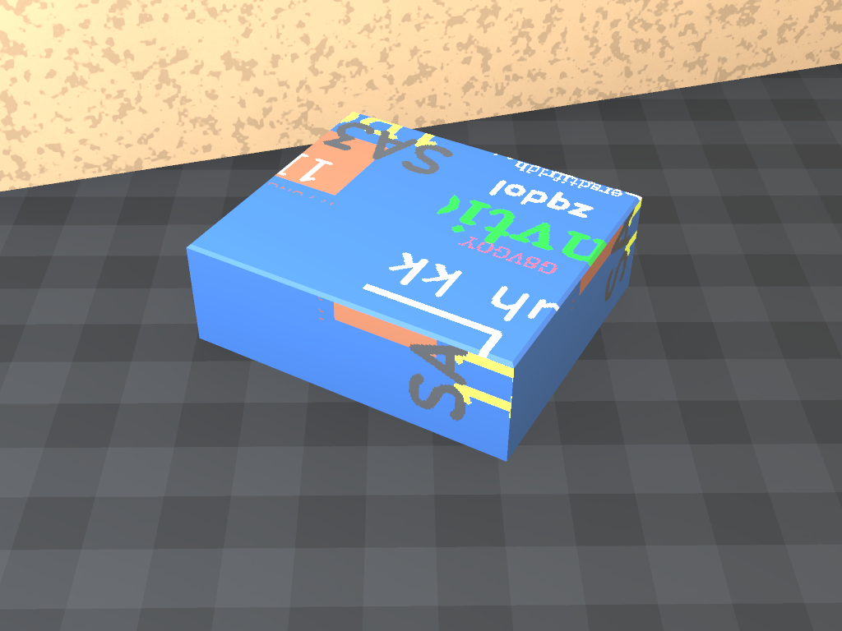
<question>Distance of the box at (418,278) from the lens?</question>
<answer>25.7 centimeters</answer>
<question>i need the depth for pixel (386,148)</question>
<answer>29.9 centimeters</answer>
<question>Estimate the distance between the camera and pixel (299,203).</question>
<answer>27.9 centimeters</answer>
<question>what depth is pixel (183,398) at</question>
<answer>26.8 centimeters</answer>
<question>Give me the range from the camera to pixel (551,291).</question>
<answer>25.4 centimeters</answer>
<question>Report the depth value at pixel (506,419).</question>
<answer>24.5 centimeters</answer>
<question>am i right that pixel (171,110) is further from camera than pixel (544,193)
(yes/no)</question>
<answer>yes</answer>
